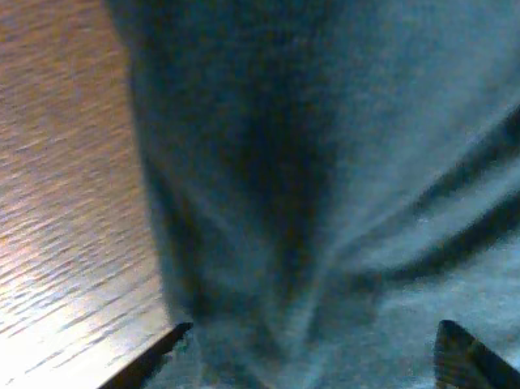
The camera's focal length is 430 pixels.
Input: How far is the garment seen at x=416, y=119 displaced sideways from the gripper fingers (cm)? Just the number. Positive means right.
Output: 3.2
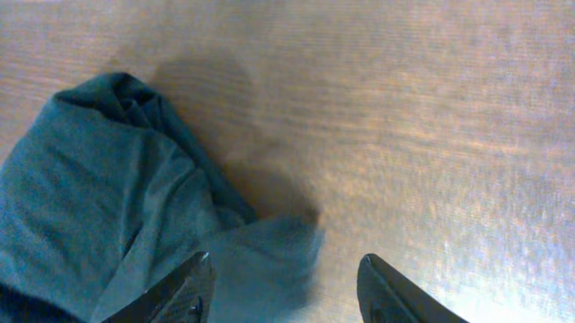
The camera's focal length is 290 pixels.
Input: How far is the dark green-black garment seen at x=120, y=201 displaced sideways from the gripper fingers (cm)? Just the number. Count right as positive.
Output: -10.7
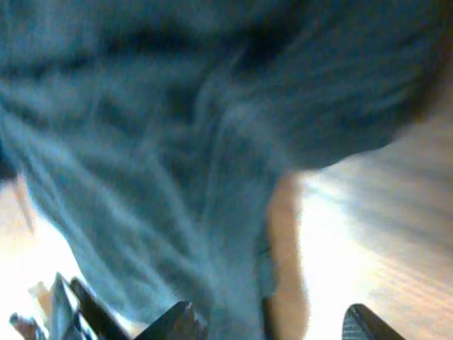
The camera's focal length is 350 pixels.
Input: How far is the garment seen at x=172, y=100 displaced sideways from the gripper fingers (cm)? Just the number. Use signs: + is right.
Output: -4.2
